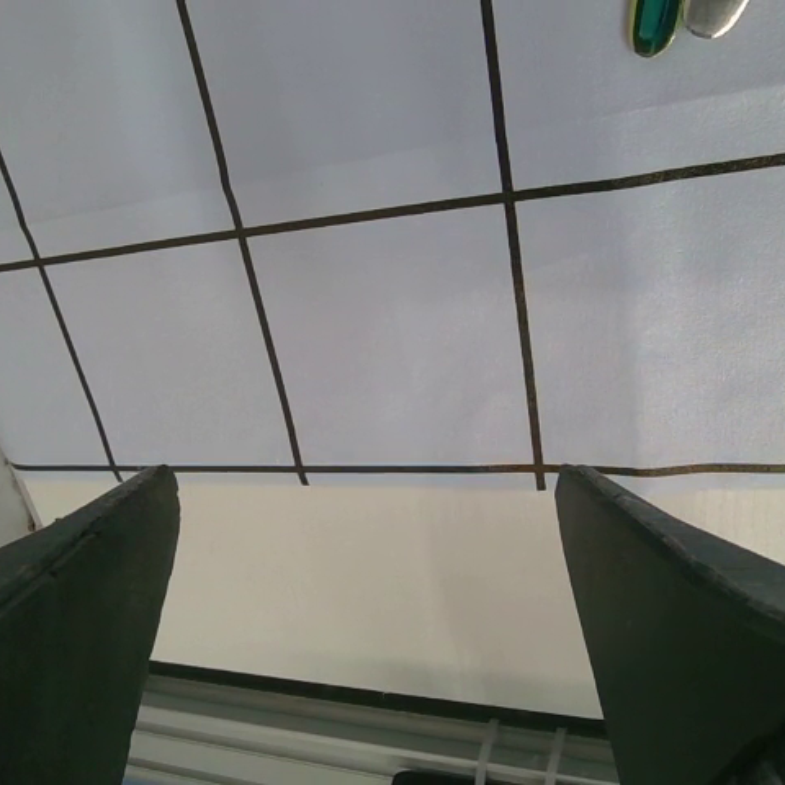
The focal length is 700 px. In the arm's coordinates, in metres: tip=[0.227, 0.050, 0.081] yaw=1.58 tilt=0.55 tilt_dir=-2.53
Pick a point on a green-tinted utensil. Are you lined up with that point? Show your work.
Green-tinted utensil: pixel (658, 33)
Going straight down, the gripper lands at: (448, 356)
Error right in the picture ≈ 0.046 m
Error up in the picture ≈ 0.087 m
Picture right, in the arm's axes = (cos(yaw), sin(yaw)) = (cos(1.58), sin(1.58)) = (-0.009, 1.000)
Picture up, in the arm's axes = (-sin(yaw), cos(yaw)) = (-1.000, -0.009)
Move = error right * picture right + error up * picture up = 0.046 * (-0.009, 1.000) + 0.087 * (-1.000, -0.009) = (-0.087, 0.045) m
New position = tip + move = (0.227, 0.050) + (-0.087, 0.045) = (0.140, 0.095) m
Length of the move = sqrt((-0.087)^2 + 0.045^2) = 0.098 m
Lined up (within 0.02 m)? 0.098 >= 0.02, so no
